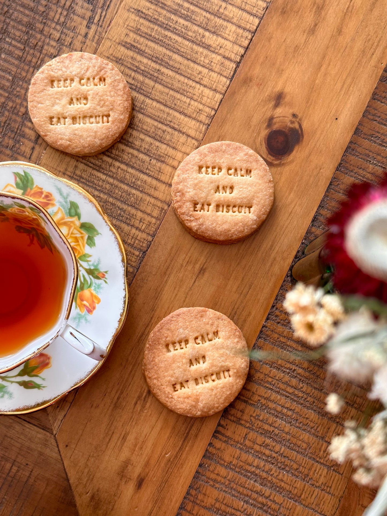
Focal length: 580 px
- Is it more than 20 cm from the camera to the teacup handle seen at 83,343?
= yes
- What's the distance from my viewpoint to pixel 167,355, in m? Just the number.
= 0.34
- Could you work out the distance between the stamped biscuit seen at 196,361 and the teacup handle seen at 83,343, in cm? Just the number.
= 8
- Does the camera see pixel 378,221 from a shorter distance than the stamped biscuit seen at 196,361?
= yes
